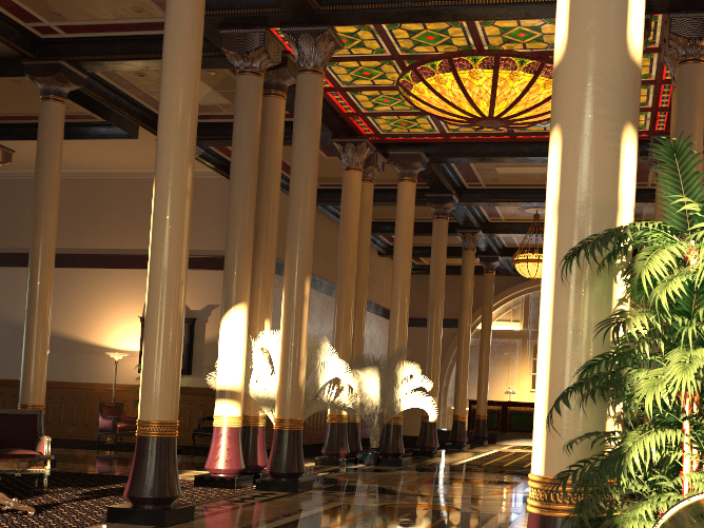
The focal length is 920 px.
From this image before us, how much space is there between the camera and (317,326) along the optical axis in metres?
24.2

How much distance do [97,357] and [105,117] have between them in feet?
22.8

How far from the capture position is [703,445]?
9.63 ft

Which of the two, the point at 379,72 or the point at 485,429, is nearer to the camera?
the point at 379,72

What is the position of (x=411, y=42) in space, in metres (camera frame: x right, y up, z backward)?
(0.82, 3.05, -13.21)

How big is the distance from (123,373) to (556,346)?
19.3 m

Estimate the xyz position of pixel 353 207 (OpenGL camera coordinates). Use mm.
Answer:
(42, 1004, -16876)

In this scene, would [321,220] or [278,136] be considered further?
[321,220]

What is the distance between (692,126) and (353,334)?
8239 mm

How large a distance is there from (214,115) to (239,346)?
21.6ft

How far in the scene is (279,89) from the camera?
13.3 m

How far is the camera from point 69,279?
22409mm

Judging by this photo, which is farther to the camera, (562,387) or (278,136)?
(278,136)

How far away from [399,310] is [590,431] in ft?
45.3

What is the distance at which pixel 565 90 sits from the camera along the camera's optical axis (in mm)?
3612

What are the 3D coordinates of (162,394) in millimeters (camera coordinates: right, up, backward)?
(-1671, -1182, -8355)

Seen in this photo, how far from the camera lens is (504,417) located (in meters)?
29.3

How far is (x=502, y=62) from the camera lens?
13.2 m

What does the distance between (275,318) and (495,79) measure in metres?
9.64

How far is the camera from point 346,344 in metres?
16.5

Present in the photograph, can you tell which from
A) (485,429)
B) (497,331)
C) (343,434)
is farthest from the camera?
(497,331)

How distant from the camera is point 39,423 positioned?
1092 centimetres

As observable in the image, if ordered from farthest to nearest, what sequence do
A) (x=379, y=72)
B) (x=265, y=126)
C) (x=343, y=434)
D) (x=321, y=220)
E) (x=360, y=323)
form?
(x=321, y=220)
(x=360, y=323)
(x=343, y=434)
(x=379, y=72)
(x=265, y=126)
